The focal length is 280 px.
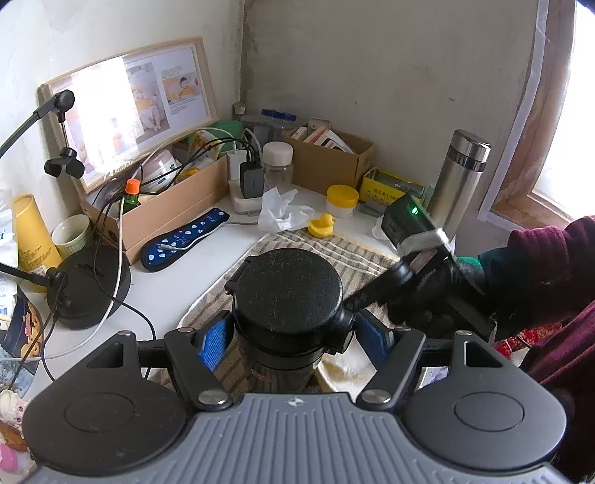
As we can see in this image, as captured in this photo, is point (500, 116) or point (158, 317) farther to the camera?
point (500, 116)

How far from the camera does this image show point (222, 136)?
0.551 m

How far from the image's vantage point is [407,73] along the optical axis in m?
0.487

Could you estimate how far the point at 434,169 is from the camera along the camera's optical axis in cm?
58.0

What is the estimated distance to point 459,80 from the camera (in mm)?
435

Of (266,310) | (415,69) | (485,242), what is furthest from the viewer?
(485,242)

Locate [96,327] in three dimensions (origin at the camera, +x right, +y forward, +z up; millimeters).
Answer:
(-288, 320, -115)

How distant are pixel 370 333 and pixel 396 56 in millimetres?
612

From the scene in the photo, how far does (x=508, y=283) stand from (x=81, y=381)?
1.065 ft

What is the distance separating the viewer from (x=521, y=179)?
46.4 cm

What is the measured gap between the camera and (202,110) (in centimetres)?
57.1

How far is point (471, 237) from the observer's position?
611mm

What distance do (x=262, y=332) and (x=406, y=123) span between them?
611 mm

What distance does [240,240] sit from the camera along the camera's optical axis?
493mm

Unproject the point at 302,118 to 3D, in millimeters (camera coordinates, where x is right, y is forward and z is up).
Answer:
(23, 675, 340)

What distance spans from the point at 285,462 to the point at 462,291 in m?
0.263

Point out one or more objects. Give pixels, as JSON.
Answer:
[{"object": "black lidded container", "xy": [288, 293]}, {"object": "striped towel", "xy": [327, 252]}]

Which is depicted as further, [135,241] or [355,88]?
[355,88]
